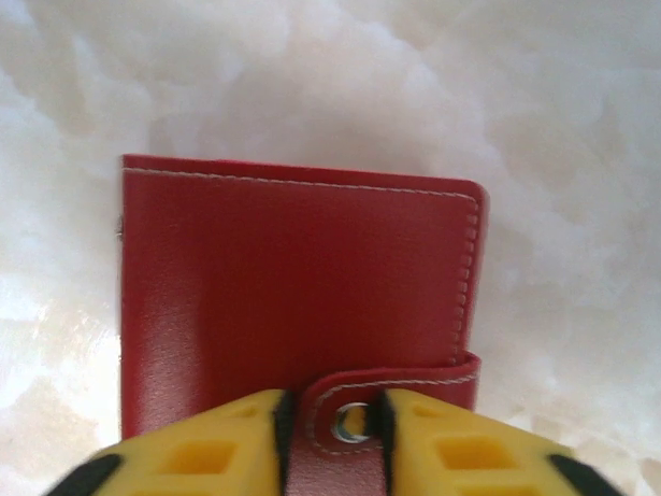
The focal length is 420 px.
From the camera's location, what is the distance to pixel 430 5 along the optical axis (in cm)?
9.7

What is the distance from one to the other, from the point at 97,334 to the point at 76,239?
24mm

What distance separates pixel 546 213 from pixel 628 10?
0.051 m

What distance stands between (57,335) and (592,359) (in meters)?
0.140

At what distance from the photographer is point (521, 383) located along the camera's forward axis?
11.3cm

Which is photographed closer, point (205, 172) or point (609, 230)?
point (205, 172)

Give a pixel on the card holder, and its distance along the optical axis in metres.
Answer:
[302, 267], 0.085 metres

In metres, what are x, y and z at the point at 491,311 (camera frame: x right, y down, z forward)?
(0.042, 0.017, 0.109)

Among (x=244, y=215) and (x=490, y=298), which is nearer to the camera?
(x=244, y=215)

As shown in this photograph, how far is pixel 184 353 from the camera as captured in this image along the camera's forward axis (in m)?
0.087

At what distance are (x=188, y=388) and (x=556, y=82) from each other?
110 millimetres

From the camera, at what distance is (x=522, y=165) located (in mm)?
104

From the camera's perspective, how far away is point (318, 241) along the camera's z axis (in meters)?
0.085

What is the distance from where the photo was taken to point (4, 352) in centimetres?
10.5

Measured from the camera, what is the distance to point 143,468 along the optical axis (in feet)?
0.201

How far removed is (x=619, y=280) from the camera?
0.361 feet

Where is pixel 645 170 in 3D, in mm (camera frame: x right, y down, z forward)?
(80, -20, 106)
